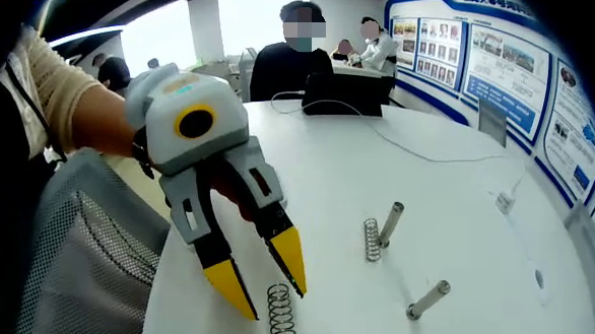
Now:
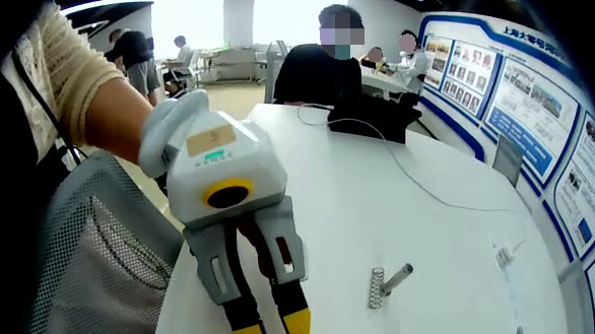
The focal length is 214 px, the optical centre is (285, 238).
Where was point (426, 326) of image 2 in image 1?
[437, 274]
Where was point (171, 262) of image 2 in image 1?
[158, 251]
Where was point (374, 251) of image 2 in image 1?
[363, 207]
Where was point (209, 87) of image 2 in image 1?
hidden
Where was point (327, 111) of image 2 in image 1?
[300, 99]
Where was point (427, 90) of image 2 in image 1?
[402, 73]
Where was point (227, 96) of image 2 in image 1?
hidden
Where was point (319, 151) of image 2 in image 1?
[296, 133]
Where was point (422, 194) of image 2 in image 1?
[406, 154]
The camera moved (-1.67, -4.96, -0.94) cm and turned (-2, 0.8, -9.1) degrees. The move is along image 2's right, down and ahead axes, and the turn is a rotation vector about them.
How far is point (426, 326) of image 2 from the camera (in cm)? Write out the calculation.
In image 1: (437, 274)
Lens distortion: too large to triangulate
Depth by eye ≈ 20.7 cm
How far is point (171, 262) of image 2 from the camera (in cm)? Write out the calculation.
In image 1: (158, 251)
Lens distortion: too large to triangulate
Depth by eye ≈ 25.3 cm
